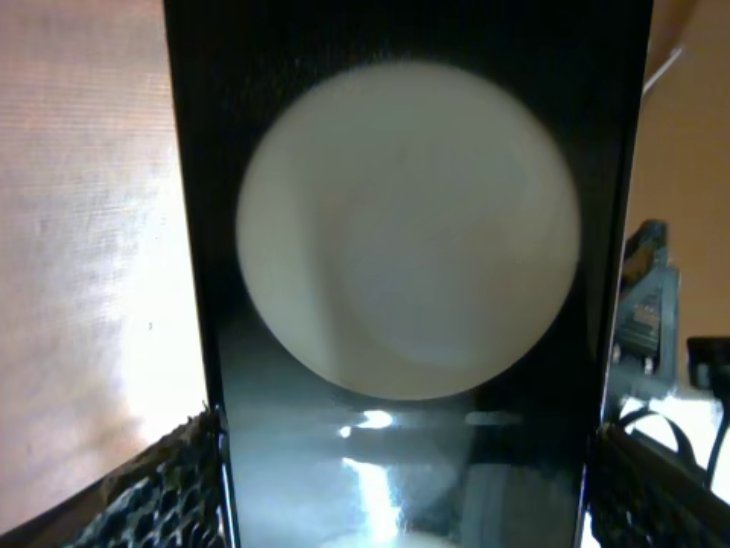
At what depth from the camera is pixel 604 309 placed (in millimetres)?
86

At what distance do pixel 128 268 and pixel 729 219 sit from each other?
801mm

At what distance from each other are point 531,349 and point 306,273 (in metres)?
0.043

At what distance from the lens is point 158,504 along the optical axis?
73 mm

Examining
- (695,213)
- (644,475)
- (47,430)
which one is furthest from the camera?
(695,213)

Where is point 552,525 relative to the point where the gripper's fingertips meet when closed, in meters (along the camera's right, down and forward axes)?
(0.030, 0.018, 0.004)

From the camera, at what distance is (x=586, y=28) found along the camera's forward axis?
0.245ft

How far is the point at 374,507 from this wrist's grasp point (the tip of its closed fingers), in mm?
17

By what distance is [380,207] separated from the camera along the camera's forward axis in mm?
84

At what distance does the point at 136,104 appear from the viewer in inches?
8.00

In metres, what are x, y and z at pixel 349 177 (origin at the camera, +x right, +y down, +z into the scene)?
(-0.002, -0.016, 0.083)

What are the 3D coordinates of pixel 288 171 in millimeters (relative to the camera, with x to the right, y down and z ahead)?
(-12, -17, 83)

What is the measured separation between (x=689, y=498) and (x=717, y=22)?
86.8cm

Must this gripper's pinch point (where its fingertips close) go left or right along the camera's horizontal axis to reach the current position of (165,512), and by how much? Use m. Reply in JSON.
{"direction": "left", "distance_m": 0.038}

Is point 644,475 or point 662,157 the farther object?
point 662,157

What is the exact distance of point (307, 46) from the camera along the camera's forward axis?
7.8 cm

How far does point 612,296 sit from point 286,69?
0.068 meters

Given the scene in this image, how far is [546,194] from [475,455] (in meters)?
0.053

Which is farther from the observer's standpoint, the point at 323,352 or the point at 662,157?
the point at 662,157

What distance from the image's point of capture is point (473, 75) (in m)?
0.078

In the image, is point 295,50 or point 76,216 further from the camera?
point 76,216

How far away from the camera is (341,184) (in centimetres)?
8.3

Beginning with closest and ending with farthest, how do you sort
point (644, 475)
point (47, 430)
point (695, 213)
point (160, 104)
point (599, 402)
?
point (644, 475) → point (599, 402) → point (160, 104) → point (47, 430) → point (695, 213)

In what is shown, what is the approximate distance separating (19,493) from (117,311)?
0.108 meters

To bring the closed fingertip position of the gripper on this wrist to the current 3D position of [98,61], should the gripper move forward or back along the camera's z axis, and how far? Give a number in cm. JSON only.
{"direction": "forward", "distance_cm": 9.2}

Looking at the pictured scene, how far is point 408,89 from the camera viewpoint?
79 mm

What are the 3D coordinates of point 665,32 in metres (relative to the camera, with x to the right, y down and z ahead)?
(0.415, -0.334, 0.640)
